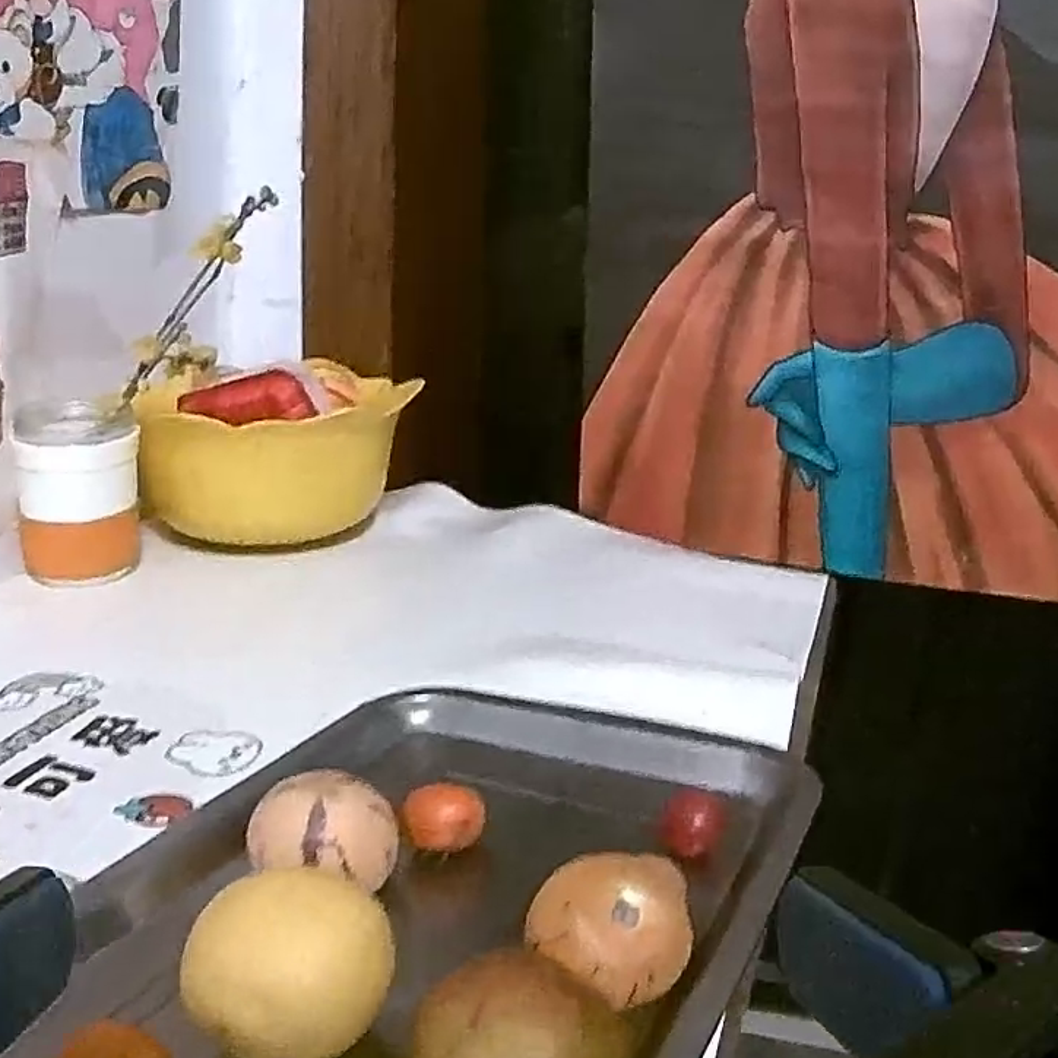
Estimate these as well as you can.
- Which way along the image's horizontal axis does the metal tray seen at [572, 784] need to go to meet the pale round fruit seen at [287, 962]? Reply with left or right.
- left
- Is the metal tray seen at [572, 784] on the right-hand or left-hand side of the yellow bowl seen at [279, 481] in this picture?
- right
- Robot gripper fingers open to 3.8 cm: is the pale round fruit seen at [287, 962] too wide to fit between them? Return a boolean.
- true
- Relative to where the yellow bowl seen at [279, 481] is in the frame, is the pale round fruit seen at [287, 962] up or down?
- down
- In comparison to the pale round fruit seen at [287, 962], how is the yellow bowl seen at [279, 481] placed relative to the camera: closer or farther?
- farther
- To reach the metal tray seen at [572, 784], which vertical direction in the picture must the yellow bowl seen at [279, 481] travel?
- down
